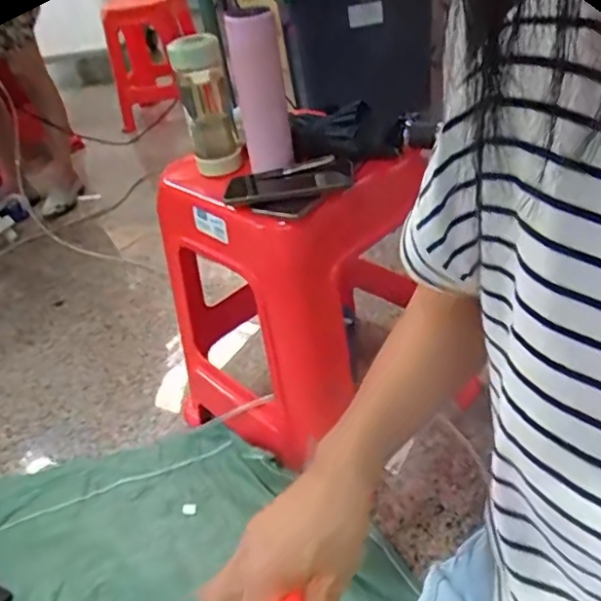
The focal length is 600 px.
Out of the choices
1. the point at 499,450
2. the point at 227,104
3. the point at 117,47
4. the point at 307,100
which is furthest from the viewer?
the point at 117,47

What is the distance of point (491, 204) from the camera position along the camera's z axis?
0.279 metres

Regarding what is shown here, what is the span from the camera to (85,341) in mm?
1300

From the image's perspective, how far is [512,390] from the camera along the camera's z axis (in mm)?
277

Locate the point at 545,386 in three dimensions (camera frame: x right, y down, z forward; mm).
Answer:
(106, 37, 261)

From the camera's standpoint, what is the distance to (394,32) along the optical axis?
5.086 ft

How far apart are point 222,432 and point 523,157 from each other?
2.781 feet

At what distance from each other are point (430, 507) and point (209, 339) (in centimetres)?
46.2

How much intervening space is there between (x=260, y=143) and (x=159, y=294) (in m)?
0.758

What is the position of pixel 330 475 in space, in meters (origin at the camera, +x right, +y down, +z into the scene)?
(0.019, 0.111, 0.381)

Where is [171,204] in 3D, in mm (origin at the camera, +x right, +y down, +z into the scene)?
(-185, -138, 861)

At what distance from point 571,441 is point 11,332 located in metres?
1.328

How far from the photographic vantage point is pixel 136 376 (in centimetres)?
121.8

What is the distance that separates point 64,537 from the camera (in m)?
0.945

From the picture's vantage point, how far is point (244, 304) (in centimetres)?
112.3

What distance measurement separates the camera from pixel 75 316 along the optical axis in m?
1.363

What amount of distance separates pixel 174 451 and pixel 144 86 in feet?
4.689

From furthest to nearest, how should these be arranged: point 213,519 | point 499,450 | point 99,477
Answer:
1. point 99,477
2. point 213,519
3. point 499,450

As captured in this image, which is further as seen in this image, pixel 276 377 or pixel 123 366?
pixel 123 366

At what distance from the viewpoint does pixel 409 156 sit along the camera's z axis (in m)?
0.779

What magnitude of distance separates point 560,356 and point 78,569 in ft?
2.864

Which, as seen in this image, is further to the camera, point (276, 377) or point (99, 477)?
point (99, 477)

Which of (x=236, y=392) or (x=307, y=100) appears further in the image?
(x=307, y=100)
